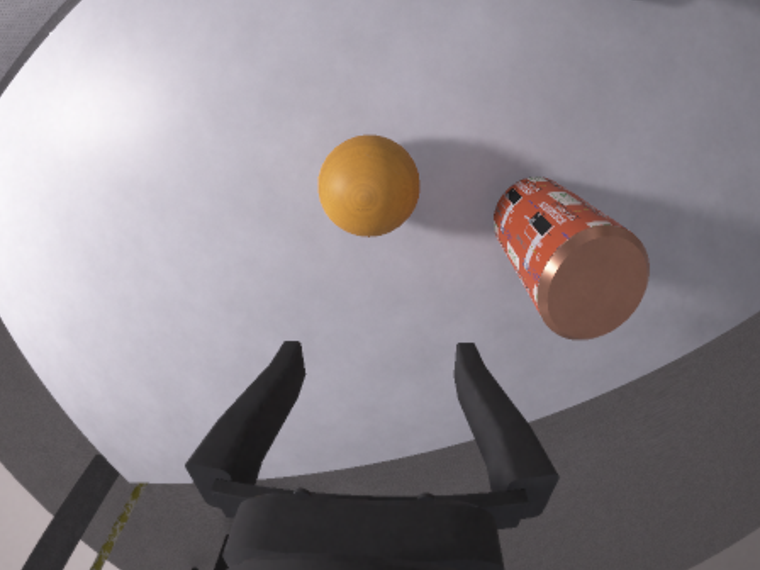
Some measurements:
how much sideways and how much vertical for the gripper to target the can at (570, 258) Answer: Right by 0.090 meters; up by 0.045 meters
how much sideways and how much vertical for the gripper to target the ball at (368, 185) Answer: Left by 0.008 meters; up by 0.065 meters
how much sideways and how much vertical for the gripper to target the surface at (345, 0) Answer: Left by 0.029 meters; up by 0.188 meters
Distance the end effector must still advance to draw level with the can at (570, 258)? Answer: 0.016 meters
